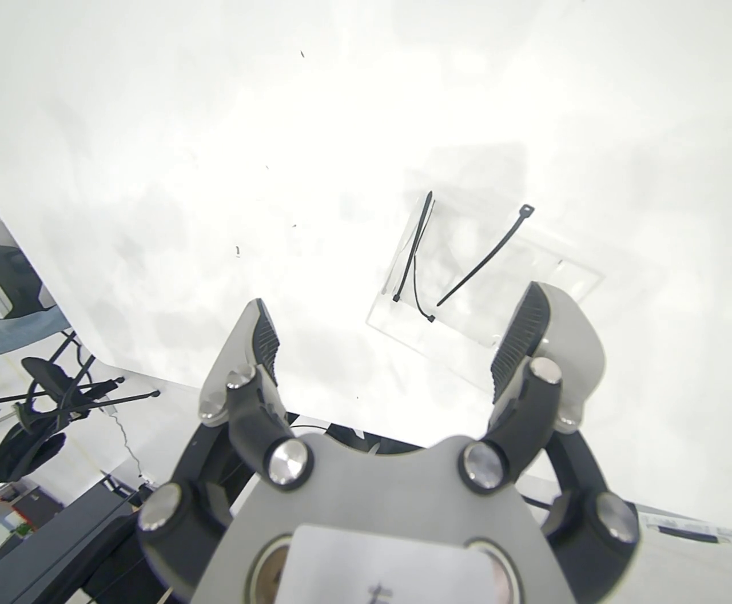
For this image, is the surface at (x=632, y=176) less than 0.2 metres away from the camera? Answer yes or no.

Yes

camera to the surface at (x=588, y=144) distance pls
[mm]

129 millimetres from the camera.

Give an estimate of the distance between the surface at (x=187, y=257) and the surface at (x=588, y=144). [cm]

Roughly 35.2 centimetres.

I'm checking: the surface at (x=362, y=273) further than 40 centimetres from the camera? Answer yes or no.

No

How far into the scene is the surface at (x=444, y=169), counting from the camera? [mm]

155 millimetres or so.

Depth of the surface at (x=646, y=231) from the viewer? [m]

Its depth is about 0.133 metres.

